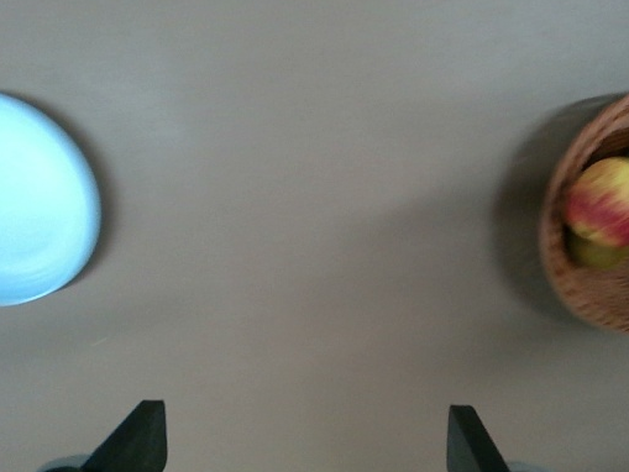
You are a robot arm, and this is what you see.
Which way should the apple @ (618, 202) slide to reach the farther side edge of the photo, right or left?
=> left
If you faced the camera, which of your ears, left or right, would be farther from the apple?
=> right
